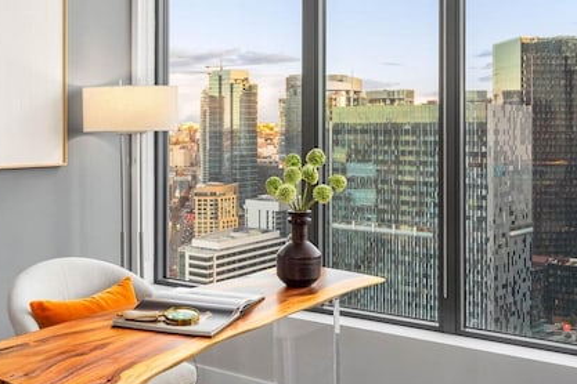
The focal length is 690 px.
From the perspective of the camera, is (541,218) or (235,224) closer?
(541,218)

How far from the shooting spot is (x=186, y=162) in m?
3.73

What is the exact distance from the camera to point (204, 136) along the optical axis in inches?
144

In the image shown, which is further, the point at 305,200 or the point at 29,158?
the point at 29,158

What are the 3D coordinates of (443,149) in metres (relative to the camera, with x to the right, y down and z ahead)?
(0.64, -0.18, 2.89)

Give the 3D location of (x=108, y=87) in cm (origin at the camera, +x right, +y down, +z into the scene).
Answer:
(-82, -47, 311)

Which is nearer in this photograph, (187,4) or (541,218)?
(541,218)

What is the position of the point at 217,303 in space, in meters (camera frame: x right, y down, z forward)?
(-0.21, 0.34, 2.09)

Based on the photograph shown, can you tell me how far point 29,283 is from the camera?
2.32 metres

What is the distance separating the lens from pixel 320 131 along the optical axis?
324cm

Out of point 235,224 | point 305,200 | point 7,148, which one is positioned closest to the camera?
point 305,200

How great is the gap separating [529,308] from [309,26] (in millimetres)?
1575

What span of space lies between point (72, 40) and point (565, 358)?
8.45 feet

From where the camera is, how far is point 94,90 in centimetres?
315

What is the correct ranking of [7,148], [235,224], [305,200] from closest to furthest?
[305,200] < [7,148] < [235,224]

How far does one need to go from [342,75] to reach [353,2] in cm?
33

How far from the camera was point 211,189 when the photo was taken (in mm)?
3645

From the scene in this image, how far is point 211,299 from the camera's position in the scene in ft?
7.00

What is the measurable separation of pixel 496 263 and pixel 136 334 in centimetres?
158

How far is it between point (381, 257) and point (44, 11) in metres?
1.90

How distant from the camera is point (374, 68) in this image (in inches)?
121

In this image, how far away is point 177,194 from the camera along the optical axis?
3.77 m

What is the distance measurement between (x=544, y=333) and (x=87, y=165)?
223cm
